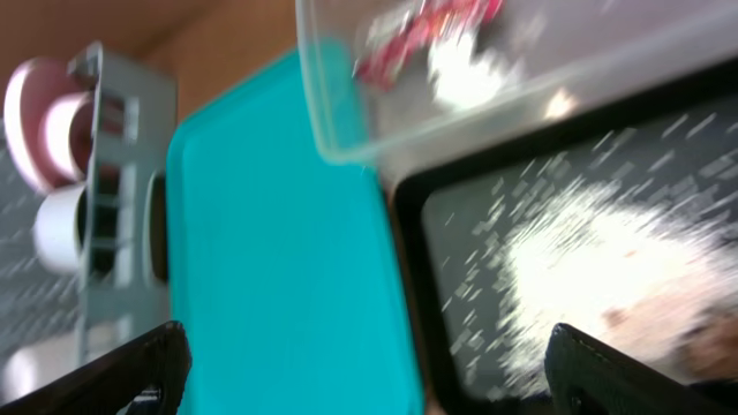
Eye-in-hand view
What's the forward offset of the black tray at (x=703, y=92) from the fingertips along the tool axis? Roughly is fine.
About 17 cm.
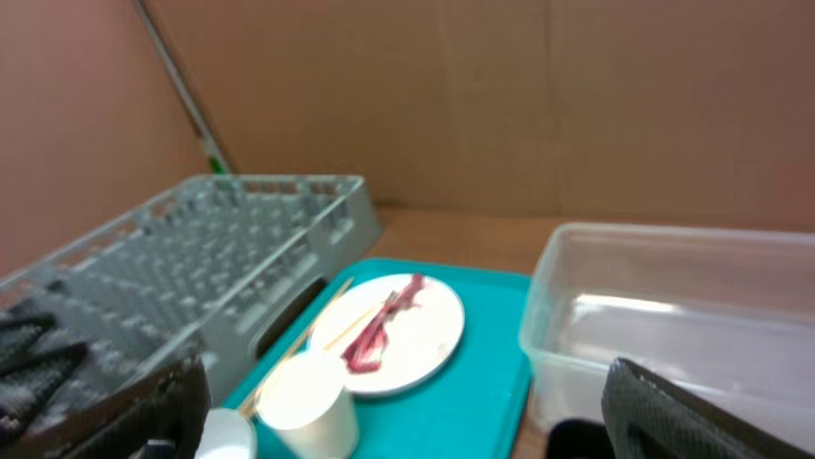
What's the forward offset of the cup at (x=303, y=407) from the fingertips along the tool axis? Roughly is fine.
About 18 cm.
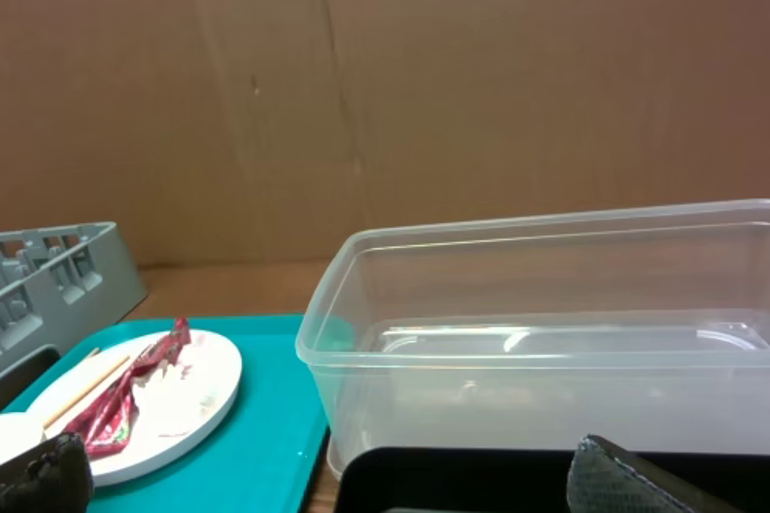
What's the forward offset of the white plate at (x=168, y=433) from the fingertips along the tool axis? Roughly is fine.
About 23 cm.
